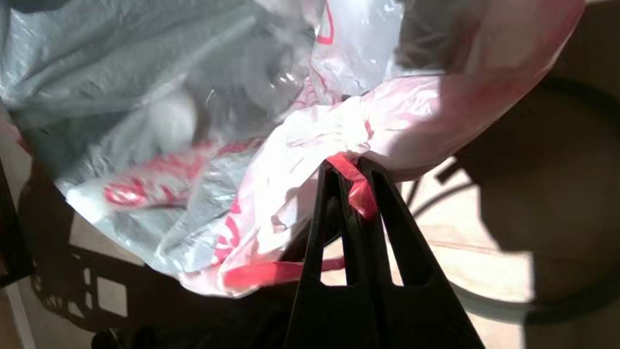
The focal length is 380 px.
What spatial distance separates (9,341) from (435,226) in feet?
2.83

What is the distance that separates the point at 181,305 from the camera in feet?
2.00

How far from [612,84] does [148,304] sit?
0.69 metres

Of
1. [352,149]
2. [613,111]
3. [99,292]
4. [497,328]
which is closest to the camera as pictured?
[352,149]

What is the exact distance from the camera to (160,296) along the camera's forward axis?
625mm

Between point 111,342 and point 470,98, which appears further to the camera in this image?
point 111,342

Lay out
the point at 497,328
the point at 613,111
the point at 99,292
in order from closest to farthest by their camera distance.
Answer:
the point at 613,111 → the point at 497,328 → the point at 99,292

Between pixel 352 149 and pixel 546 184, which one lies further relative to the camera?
pixel 546 184

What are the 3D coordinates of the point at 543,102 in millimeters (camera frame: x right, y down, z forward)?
(221, -68, 352)

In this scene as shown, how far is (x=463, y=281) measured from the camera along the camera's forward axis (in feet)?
1.41

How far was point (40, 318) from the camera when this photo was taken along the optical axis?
0.78 m

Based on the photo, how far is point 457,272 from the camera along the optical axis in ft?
1.42

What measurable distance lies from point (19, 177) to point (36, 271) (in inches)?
7.37

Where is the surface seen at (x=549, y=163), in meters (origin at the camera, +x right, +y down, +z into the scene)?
(0.235, -0.011, 0.363)

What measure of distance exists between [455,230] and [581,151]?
0.14 m

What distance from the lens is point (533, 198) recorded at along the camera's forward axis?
1.237 feet

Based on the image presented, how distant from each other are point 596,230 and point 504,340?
162mm

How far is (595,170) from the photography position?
13.70 inches

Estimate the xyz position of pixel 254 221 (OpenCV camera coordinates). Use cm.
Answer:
(-1.9, 1.6, 12.7)

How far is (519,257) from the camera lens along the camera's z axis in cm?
39.6

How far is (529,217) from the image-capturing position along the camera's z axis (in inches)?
15.08

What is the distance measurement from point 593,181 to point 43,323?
96.6cm

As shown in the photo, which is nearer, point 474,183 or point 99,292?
point 474,183
